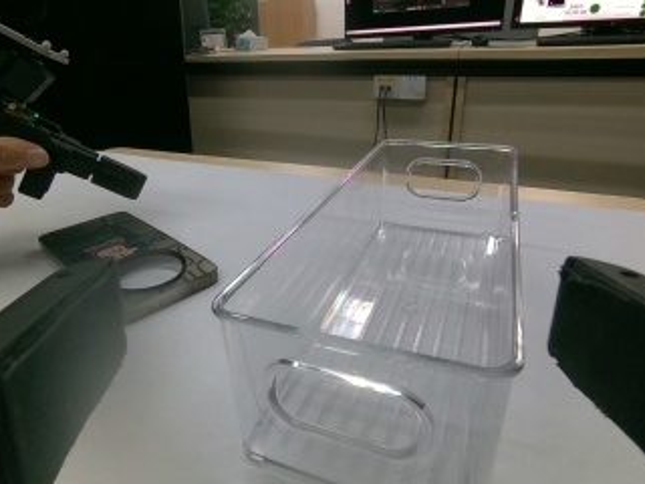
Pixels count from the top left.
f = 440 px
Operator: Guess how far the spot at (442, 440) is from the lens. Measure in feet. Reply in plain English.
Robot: 0.5 ft from the camera.
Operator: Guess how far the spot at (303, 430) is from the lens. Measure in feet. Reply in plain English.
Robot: 0.6 ft from the camera.
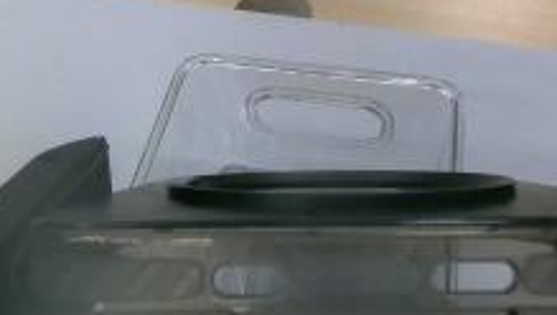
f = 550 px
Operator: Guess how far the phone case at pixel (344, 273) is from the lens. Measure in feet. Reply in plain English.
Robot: 0.2 ft from the camera.
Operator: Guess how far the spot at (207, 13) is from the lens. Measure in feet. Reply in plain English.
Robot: 1.0 ft from the camera.
